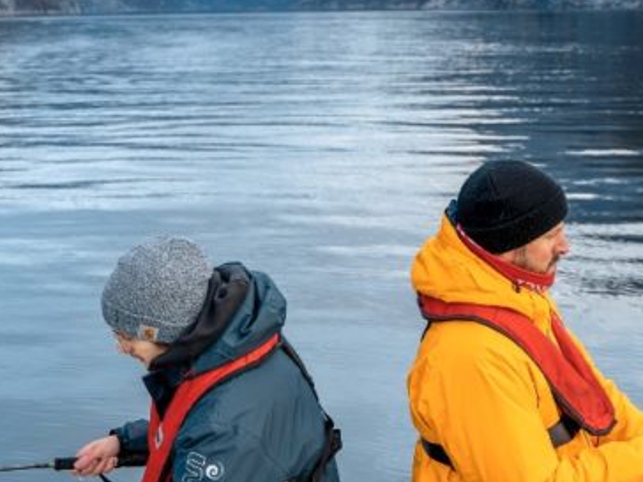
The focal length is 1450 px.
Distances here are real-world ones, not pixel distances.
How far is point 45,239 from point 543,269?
18.7 m

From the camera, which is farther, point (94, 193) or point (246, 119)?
point (246, 119)

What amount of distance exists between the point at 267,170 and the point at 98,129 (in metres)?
11.8

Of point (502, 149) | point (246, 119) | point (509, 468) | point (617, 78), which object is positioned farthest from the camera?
point (617, 78)

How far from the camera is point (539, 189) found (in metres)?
5.72

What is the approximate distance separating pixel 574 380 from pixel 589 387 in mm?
132

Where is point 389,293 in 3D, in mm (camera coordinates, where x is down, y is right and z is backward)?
(717, 918, -19483)

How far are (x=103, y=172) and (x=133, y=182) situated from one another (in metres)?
2.11

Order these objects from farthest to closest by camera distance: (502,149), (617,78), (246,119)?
(617,78)
(246,119)
(502,149)

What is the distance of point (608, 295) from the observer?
751 inches

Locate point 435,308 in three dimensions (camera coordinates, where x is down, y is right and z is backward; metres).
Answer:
(0.27, 0.46, -5.86)

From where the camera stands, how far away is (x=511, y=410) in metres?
5.58

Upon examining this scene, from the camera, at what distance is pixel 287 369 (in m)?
5.97

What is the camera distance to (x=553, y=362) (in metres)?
5.82

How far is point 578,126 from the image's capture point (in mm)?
40423

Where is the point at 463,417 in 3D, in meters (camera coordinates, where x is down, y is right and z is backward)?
(0.69, 0.56, -5.64)

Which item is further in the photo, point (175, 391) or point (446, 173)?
point (446, 173)

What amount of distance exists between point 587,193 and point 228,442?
924 inches

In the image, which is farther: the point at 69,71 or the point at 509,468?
the point at 69,71

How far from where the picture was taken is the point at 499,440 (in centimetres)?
554

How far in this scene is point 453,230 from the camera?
19.4ft

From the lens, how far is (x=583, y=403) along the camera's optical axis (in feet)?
19.5

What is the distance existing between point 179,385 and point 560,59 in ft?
241
